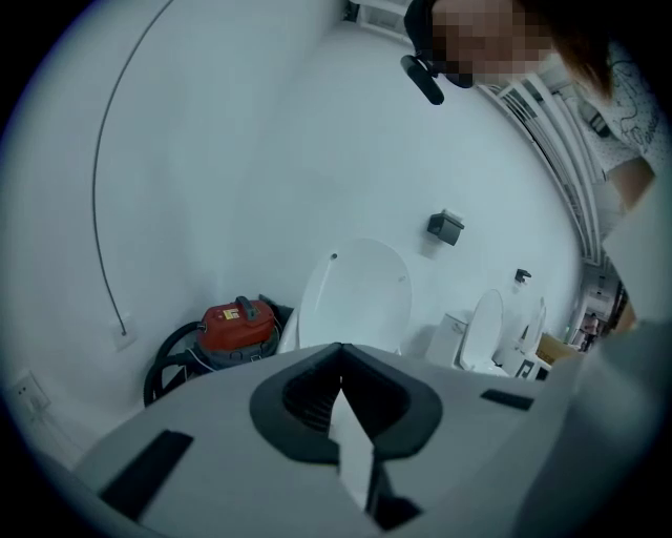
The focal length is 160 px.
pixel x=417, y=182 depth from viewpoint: 30.8 in
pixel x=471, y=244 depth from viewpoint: 34.6 in
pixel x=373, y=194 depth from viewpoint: 30.8 in
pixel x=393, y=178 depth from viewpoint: 30.4 in
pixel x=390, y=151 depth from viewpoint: 29.2 in
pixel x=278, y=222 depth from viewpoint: 30.5 in
